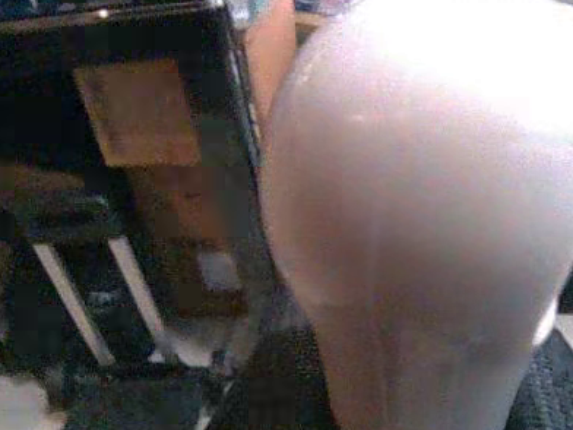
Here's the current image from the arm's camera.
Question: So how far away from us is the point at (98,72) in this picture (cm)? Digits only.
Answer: 91.9

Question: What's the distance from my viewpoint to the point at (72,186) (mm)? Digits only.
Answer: 1037

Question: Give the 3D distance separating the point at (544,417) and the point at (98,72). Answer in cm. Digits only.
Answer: 93.9

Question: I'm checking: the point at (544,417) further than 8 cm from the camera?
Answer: No

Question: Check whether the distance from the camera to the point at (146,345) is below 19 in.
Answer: No

